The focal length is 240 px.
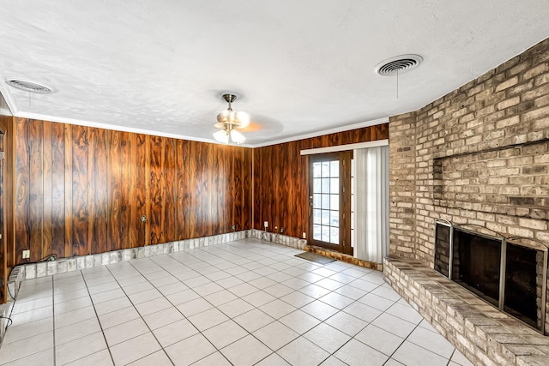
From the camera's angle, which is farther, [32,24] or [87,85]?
[87,85]

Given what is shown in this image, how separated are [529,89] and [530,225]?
1.07 m

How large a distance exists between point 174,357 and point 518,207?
3.13 meters

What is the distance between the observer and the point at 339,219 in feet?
15.3

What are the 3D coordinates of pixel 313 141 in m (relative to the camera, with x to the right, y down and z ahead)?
(0.84, -0.89, 5.15)

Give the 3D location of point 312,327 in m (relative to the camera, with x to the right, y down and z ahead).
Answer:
(0.39, 1.48, 2.46)

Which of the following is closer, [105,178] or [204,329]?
[204,329]

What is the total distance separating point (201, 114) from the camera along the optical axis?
3.65 meters

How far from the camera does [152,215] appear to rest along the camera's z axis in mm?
4934

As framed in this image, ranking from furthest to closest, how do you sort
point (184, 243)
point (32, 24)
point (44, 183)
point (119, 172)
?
point (184, 243), point (119, 172), point (44, 183), point (32, 24)

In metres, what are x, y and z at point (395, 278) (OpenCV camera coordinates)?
(1.66, 1.30, 3.28)

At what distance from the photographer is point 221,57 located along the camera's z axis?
2006 millimetres

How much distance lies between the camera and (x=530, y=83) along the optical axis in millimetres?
1871

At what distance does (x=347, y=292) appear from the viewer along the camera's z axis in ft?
10.6

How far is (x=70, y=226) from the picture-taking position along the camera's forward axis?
4020mm

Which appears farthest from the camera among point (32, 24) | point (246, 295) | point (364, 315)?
point (246, 295)

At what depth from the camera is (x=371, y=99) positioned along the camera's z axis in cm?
306

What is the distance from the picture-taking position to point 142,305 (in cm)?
289

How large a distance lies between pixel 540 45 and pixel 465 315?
2214mm

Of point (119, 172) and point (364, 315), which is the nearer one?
point (364, 315)

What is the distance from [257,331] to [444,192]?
2.71 meters

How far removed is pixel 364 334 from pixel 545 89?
2.50m

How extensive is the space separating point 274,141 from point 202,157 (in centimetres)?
177
